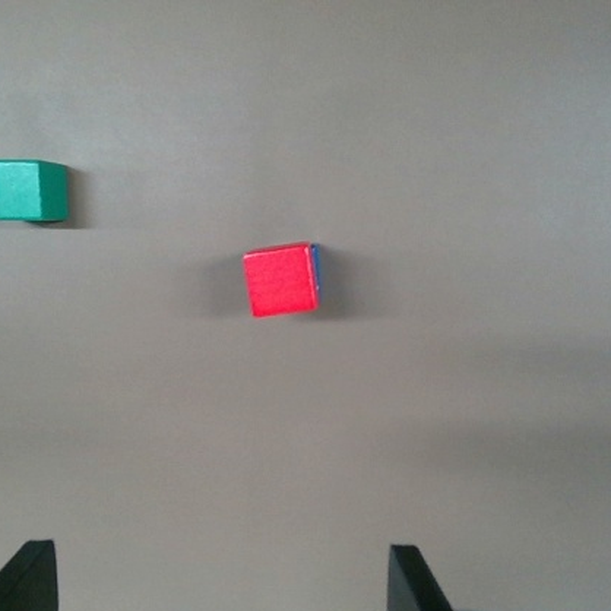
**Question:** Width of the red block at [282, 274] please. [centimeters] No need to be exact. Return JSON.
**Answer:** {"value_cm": 5}

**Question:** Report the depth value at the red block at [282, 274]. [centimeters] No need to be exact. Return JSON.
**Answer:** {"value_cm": 44}

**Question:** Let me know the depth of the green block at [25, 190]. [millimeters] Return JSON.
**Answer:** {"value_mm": 473}

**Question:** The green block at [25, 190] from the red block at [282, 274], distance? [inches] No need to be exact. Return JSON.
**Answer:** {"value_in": 9}

